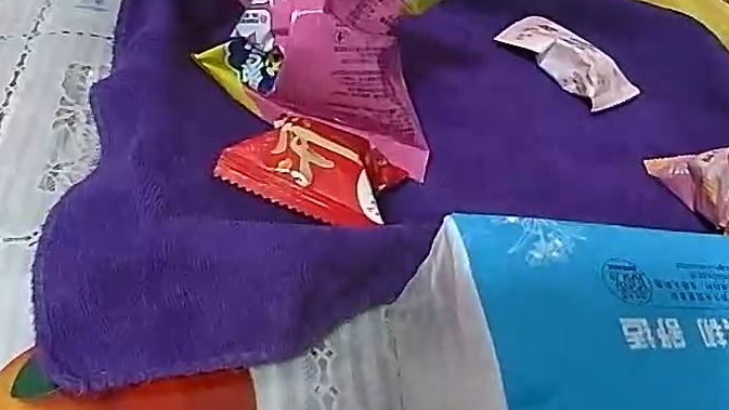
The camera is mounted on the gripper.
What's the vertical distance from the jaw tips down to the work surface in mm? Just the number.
59
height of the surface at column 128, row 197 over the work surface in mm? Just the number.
35
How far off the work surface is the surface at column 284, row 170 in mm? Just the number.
31
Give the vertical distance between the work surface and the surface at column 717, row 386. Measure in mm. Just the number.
57
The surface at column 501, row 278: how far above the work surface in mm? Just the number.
57
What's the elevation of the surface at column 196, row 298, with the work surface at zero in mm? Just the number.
23
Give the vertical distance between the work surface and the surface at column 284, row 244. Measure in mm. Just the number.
35
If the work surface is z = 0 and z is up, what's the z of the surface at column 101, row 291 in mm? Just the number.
22
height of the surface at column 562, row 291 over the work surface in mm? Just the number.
59
